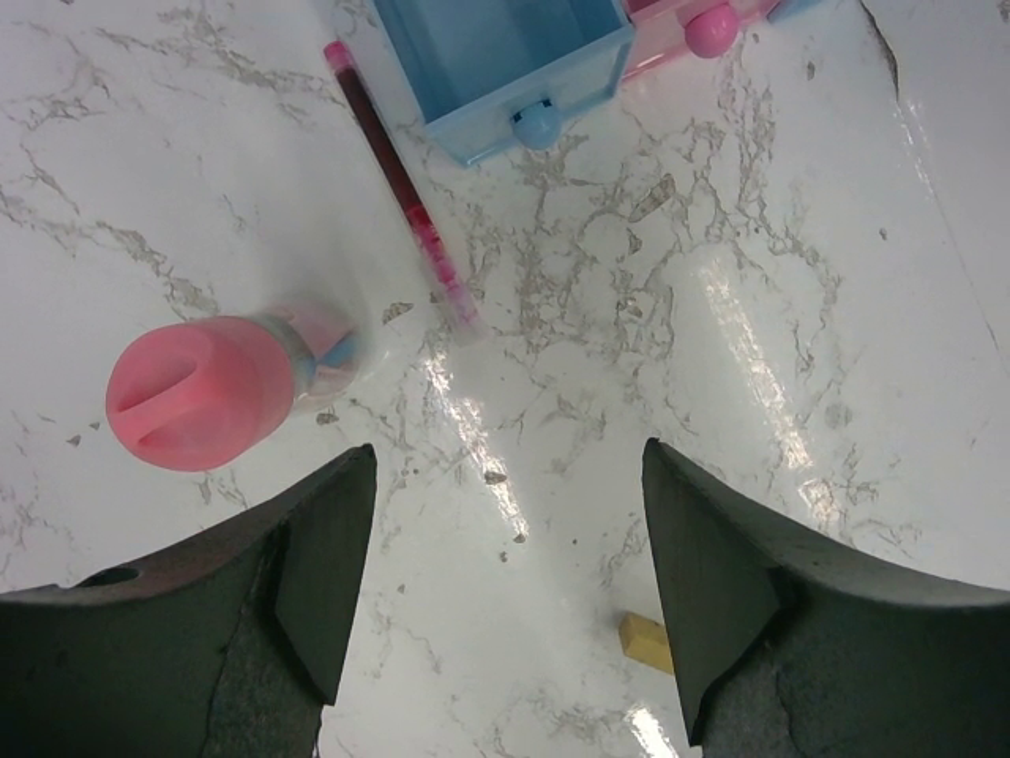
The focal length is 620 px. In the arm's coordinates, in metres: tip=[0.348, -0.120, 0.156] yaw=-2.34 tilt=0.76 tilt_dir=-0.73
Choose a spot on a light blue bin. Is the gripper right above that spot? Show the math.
Light blue bin: at (531, 48)
Where the gripper would land: (522, 384)
Gap right in the picture: about 0.004 m
Gap up in the picture: about 0.146 m
Picture right, in the arm's axes = (cos(yaw), sin(yaw)) = (cos(-2.34), sin(-2.34)) = (-0.696, -0.718)
Picture up, in the arm's axes = (-sin(yaw), cos(yaw)) = (0.718, -0.696)
Move = gap right * picture right + gap up * picture up = 0.004 * (-0.696, -0.718) + 0.146 * (0.718, -0.696) = (0.102, -0.104) m
Target = tip + move = (0.348, -0.120) + (0.102, -0.104) = (0.450, -0.224) m
Distance to move = sqrt(0.102^2 + (-0.104)^2) = 0.146 m
Lined up (within 0.02 m)? 0.146 >= 0.02, so no
